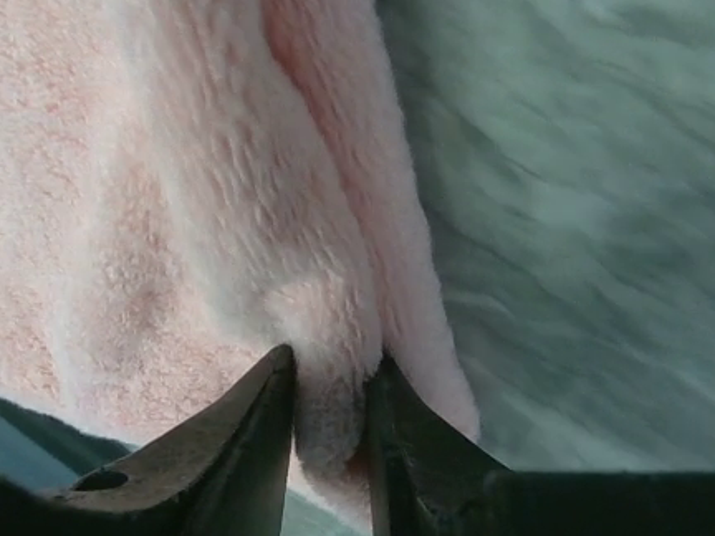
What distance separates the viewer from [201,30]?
0.336ft

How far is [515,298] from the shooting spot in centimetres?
12.5

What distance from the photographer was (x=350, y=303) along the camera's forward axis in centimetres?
11.9

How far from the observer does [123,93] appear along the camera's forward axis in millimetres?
132

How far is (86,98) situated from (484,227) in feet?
0.301

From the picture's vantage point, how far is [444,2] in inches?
3.68

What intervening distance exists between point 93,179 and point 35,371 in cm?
9.7

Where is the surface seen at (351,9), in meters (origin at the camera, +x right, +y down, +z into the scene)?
(-0.001, -0.039, 0.097)

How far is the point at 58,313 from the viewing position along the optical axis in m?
0.192

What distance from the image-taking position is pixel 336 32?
100 mm

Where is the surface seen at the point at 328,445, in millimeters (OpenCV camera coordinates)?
(-6, 37, 134)

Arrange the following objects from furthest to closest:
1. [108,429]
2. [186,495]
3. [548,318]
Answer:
1. [108,429]
2. [548,318]
3. [186,495]

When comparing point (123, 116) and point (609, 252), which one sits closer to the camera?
point (609, 252)

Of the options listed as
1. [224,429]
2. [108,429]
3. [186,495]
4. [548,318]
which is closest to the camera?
[186,495]

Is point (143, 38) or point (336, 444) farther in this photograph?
point (336, 444)

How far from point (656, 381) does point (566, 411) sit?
0.024 meters

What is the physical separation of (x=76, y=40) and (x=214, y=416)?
85mm

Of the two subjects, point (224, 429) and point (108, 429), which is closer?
point (224, 429)

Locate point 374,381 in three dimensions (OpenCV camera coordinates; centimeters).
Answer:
(0.3, 2.1, 12.3)

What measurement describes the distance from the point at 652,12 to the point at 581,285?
4.9 cm

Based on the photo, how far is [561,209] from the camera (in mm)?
107

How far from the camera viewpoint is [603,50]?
0.087 m

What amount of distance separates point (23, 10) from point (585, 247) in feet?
0.404
